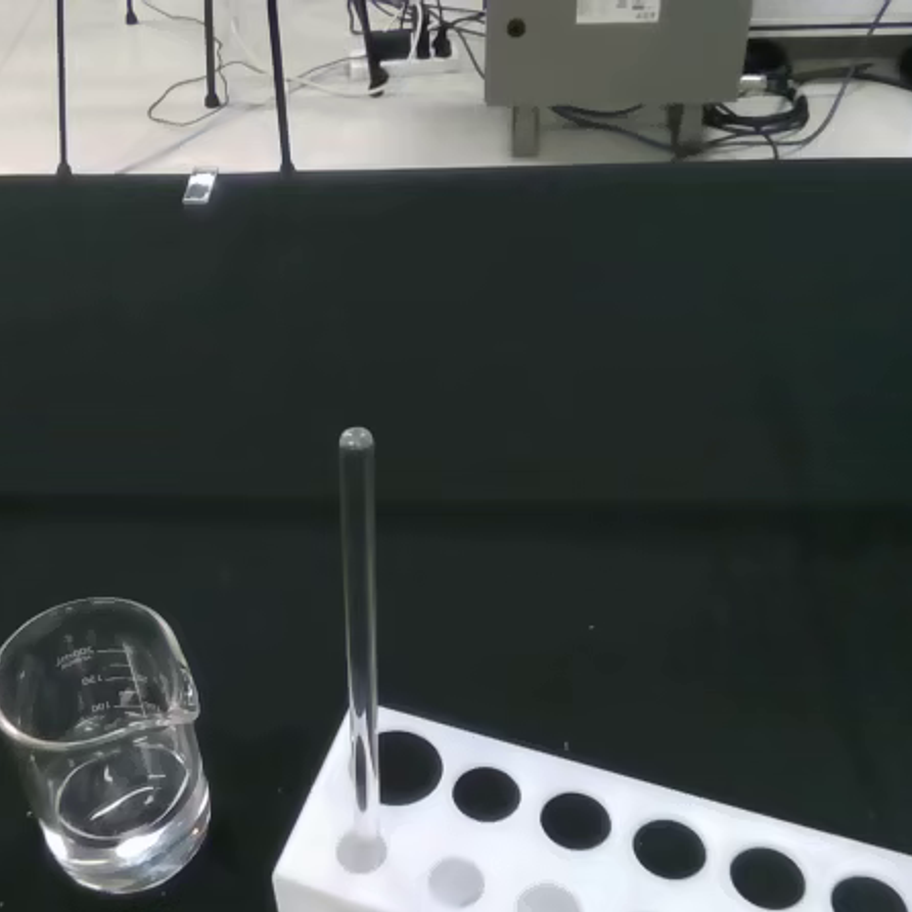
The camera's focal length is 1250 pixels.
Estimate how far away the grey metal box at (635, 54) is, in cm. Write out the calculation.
Real span ~ 43.4 cm
Opposite edges: (487, 54), (743, 54)
Span in pixels = 743 - 487 = 256 px
Distance = focal length * real span / span in pixels = 1250 * 43.4 / 256 = 211.9 cm
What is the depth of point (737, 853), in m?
0.379
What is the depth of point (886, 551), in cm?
58.1
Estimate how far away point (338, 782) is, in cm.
40.3
